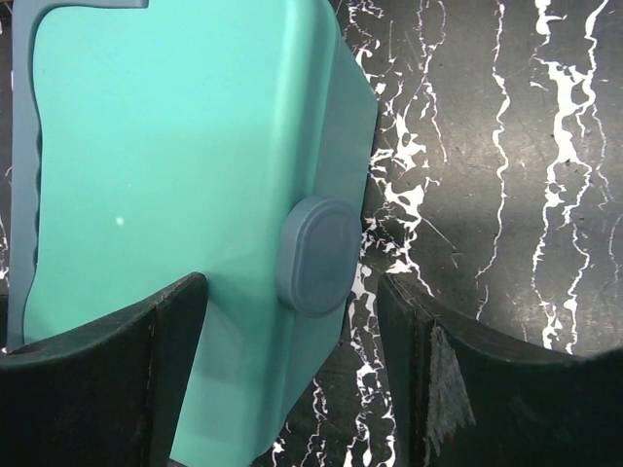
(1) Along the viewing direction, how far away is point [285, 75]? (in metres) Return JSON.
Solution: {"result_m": 0.137}
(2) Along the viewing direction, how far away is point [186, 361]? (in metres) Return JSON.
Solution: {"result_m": 0.120}
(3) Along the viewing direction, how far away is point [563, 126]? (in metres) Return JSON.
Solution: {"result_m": 0.237}
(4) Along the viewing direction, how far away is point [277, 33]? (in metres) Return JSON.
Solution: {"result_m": 0.136}
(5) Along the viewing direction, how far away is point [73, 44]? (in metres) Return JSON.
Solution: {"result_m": 0.164}
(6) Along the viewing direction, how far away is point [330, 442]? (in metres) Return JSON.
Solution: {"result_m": 0.312}
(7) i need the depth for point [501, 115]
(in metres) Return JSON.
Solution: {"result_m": 0.248}
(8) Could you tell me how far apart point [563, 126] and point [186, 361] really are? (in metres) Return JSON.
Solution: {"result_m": 0.253}
